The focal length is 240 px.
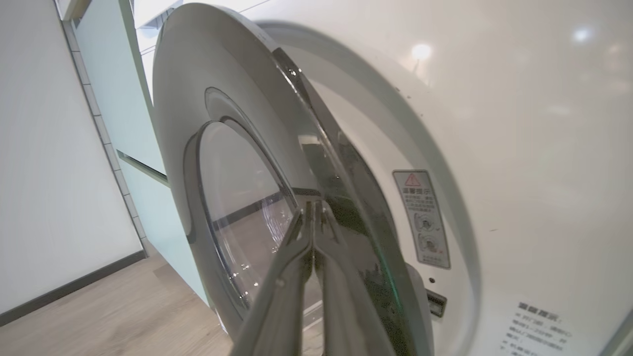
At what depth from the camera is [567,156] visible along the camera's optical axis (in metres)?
0.097

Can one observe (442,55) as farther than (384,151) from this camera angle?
No

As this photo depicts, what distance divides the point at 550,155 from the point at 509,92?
0.107 ft

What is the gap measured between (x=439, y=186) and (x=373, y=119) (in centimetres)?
5.2

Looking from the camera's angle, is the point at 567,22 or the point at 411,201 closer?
the point at 567,22

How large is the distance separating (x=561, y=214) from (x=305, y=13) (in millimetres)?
170

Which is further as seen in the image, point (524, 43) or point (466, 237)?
point (466, 237)

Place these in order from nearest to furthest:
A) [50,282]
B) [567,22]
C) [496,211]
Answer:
[567,22]
[496,211]
[50,282]

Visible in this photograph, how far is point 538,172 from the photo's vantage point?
105 mm

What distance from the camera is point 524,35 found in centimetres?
9.4

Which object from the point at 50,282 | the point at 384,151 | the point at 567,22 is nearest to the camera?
the point at 567,22

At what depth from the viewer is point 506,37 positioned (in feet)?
0.321

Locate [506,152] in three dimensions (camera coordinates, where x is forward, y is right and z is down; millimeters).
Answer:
(109, 88, -12)

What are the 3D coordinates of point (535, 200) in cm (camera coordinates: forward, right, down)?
(10.8, 10.2, 1.0)

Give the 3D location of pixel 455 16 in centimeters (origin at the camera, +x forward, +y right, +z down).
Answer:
(10.5, 6.3, -7.2)

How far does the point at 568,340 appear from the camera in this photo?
11.8 centimetres

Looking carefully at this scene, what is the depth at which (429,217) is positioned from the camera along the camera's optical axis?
141 mm

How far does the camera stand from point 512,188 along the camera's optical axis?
11.2 centimetres

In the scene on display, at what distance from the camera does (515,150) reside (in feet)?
0.353

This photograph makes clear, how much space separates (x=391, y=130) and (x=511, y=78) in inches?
2.26

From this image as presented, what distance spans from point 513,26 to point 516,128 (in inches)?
1.66

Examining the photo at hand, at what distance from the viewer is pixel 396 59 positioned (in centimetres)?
12.4

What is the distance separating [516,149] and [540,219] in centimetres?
3.6
